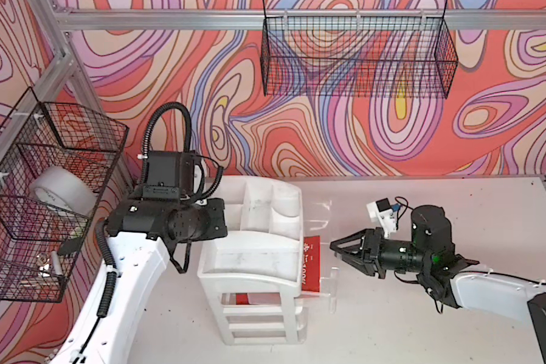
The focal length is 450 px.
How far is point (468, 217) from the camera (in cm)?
115.5
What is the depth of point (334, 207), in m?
0.94
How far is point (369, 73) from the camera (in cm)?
103.0
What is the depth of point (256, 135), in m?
1.16
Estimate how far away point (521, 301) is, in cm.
56.9
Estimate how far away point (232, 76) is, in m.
1.04
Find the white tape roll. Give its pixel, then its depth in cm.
(61, 189), 74.9 cm
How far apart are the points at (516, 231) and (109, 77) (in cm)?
104.2
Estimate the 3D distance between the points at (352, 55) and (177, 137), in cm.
49.9
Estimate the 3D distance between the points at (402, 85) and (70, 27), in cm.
72.1
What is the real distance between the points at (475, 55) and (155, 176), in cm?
76.3
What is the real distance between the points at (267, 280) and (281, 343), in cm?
23.7
